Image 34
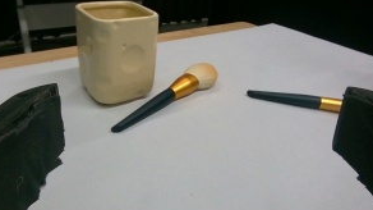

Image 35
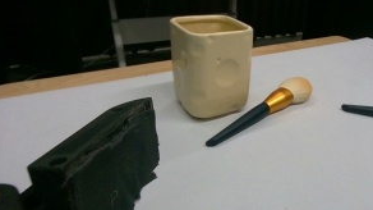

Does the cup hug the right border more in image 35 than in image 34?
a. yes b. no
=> a
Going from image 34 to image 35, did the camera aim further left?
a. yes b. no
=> a
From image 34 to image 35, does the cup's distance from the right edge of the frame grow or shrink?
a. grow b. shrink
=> b
